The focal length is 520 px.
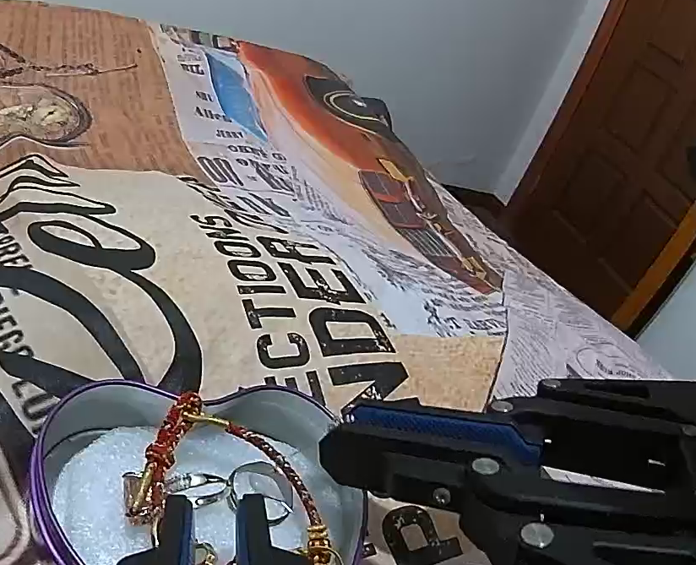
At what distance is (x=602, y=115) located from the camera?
1846mm

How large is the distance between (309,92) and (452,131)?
142.4 centimetres

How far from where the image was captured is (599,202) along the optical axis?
1883mm

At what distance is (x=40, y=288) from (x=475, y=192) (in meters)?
2.26

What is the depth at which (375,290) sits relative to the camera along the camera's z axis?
0.934 ft

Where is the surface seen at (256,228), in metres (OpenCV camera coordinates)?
(-0.052, -0.032, 0.298)

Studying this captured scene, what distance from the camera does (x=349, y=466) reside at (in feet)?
0.45

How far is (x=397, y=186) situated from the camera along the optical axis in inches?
23.93

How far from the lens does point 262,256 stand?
0.25 m

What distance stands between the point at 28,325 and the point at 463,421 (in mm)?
152

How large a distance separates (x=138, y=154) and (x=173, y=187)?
0.10 m

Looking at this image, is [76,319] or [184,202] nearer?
[76,319]

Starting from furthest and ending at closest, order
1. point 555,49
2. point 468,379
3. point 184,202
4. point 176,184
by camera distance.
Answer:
point 555,49 > point 176,184 > point 184,202 > point 468,379

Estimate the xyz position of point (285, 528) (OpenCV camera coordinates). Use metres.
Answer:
(-0.016, 0.071, 0.138)

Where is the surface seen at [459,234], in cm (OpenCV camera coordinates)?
(12.6, -5.7, 57.9)

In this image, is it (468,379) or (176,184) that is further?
(176,184)

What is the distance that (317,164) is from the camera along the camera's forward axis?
1.837ft

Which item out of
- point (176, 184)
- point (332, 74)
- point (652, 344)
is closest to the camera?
point (176, 184)

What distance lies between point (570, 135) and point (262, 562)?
7.321ft

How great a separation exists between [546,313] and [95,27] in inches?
23.29

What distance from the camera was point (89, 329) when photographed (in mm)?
173

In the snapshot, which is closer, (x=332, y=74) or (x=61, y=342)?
(x=61, y=342)

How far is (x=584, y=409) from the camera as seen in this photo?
147 millimetres
